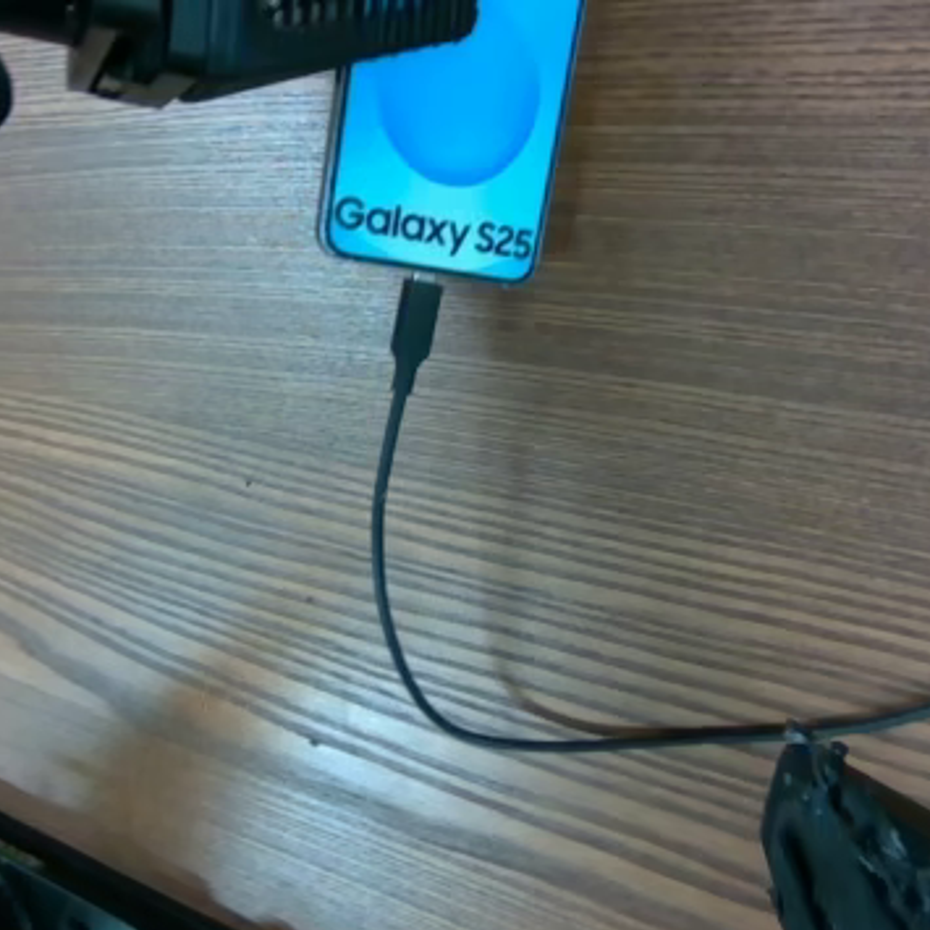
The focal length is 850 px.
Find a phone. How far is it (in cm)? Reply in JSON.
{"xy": [451, 108], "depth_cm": 24.1}
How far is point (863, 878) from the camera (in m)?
0.08
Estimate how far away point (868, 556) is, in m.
0.24
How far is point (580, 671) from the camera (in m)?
0.29
